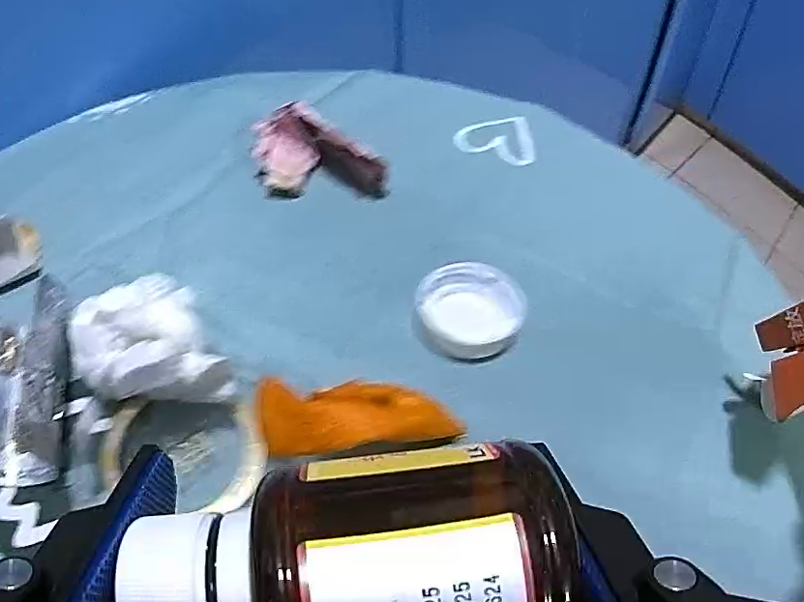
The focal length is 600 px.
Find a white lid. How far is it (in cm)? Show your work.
Position in the image: (469, 310)
Edges: (413, 311), (526, 311)
Span in the image = 526 - 413 = 113 px
True span ≈ 4.4 cm
Depth = focal length · true span / span in the image = 600 · 4.4 / 113 = 23.4 cm
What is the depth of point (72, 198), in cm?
28.8
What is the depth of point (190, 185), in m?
0.289
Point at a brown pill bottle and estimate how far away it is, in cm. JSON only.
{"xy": [412, 580], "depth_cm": 7.3}
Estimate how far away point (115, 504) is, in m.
0.093
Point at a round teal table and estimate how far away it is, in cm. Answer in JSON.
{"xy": [635, 232], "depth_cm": 26.6}
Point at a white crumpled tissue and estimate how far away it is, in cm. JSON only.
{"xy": [145, 339], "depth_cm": 18.1}
